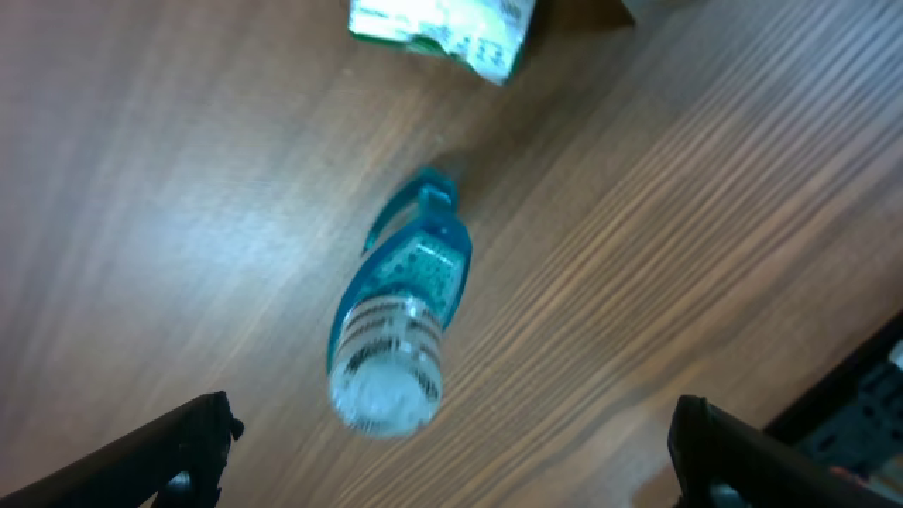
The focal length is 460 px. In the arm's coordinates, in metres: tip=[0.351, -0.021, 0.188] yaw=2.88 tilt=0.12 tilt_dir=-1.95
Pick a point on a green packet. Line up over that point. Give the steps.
Green packet: pixel (469, 30)
Where the gripper would land: (446, 289)
Gap right in the picture ~ 0.010 m
Gap up in the picture ~ 0.094 m
Picture right, in the arm's axes = (cos(yaw), sin(yaw)) = (cos(2.88), sin(2.88)) = (-0.966, 0.259)
Picture up, in the arm's axes = (-sin(yaw), cos(yaw)) = (-0.259, -0.966)
Move = gap right * picture right + gap up * picture up = 0.010 * (-0.966, 0.259) + 0.094 * (-0.259, -0.966) = (-0.034, -0.088) m
Target = tip + move = (0.351, -0.021) + (-0.034, -0.088) = (0.317, -0.109) m
Length of the move = sqrt((-0.034)**2 + (-0.088)**2) = 0.094 m
Lined up before the move (within 0.02 m)? 0.094 >= 0.02, so no
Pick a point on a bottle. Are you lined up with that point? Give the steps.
Bottle: pixel (400, 302)
Where the gripper would land: (446, 289)
Gap right in the picture ~ -0.014 m
Gap up in the picture ~ 0.003 m
Picture right, in the arm's axes = (cos(yaw), sin(yaw)) = (cos(2.88), sin(2.88)) = (-0.966, 0.259)
Picture up, in the arm's axes = (-sin(yaw), cos(yaw)) = (-0.259, -0.966)
Move = gap right * picture right + gap up * picture up = -0.014 * (-0.966, 0.259) + 0.003 * (-0.259, -0.966) = (0.013, -0.007) m
Target = tip + move = (0.351, -0.021) + (0.013, -0.007) = (0.364, -0.028) m
Length of the move = sqrt(0.013**2 + (-0.007)**2) = 0.015 m
Lined up (within 0.02 m)? 0.015 < 0.02, so yes
